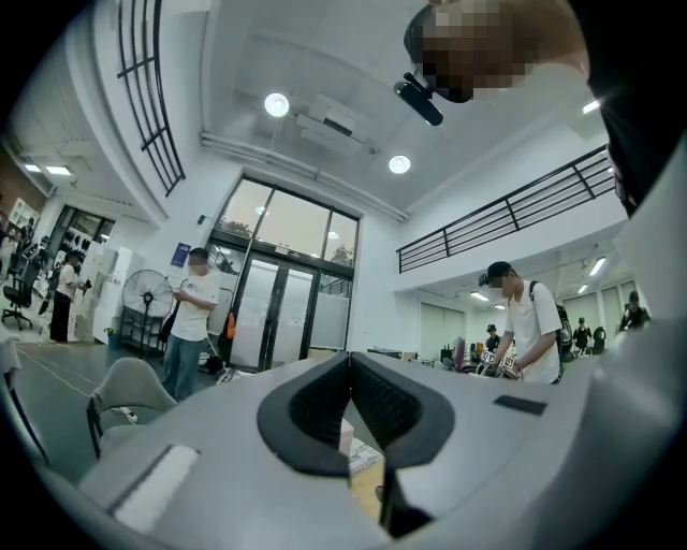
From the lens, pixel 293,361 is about 2.908 meters away.
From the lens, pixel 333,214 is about 4.279 meters away.
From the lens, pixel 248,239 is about 3.050 meters away.
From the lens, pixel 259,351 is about 2.672 meters away.
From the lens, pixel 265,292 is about 3.009 meters away.
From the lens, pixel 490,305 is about 4.788 meters away.
